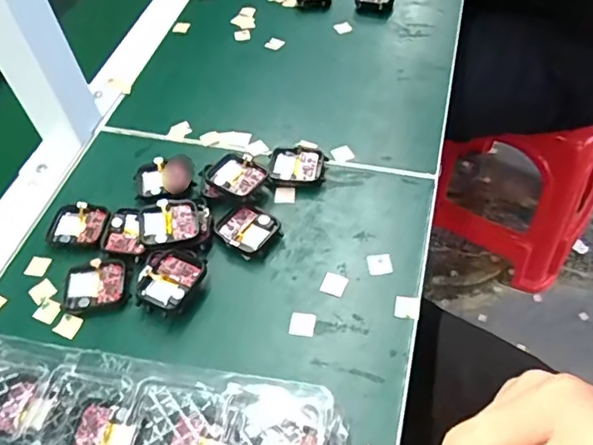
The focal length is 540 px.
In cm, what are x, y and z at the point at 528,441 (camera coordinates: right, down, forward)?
(9.0, 8.5, 21.2)

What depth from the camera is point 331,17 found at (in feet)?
1.854

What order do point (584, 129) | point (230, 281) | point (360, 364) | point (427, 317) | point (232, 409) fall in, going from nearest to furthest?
point (232, 409), point (360, 364), point (230, 281), point (427, 317), point (584, 129)

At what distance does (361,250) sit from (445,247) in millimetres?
952

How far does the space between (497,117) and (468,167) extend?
47.9 centimetres

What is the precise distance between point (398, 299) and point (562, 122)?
2.345 ft

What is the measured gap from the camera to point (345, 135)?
1.509 ft

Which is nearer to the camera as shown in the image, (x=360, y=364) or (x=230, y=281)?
(x=360, y=364)

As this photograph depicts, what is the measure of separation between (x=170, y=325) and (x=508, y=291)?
1007 millimetres

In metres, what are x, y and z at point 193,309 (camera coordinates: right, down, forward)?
(-0.071, 0.060, 0.371)

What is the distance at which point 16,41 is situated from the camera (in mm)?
390

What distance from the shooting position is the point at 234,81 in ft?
1.698

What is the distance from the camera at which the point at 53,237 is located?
0.406 m

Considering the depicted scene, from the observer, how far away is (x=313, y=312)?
36.3 cm

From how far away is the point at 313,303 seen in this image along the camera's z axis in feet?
1.203

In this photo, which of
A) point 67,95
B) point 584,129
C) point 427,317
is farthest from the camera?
point 584,129

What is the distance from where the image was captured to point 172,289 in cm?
36.0

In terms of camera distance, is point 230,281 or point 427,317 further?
point 427,317

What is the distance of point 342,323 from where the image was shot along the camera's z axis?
14.09 inches

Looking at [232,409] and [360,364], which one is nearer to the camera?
[232,409]

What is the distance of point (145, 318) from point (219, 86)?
0.817ft

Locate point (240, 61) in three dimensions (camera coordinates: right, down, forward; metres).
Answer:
(-0.056, -0.159, 0.535)

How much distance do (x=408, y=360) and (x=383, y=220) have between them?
109 mm
